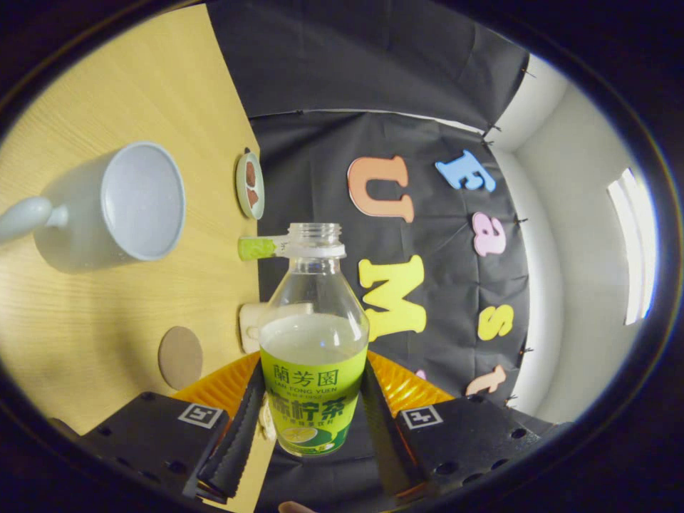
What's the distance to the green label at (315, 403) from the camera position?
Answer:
roughly 95 mm
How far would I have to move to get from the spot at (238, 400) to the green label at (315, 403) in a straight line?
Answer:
roughly 41 mm
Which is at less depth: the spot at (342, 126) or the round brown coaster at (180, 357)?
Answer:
the round brown coaster at (180, 357)
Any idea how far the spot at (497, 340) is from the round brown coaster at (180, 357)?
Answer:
roughly 1157 mm
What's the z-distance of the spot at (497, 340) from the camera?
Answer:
roughly 810 mm
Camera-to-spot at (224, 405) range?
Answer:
roughly 67 mm
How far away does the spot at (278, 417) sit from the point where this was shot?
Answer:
roughly 105 mm
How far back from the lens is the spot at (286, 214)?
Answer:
roughly 729 mm
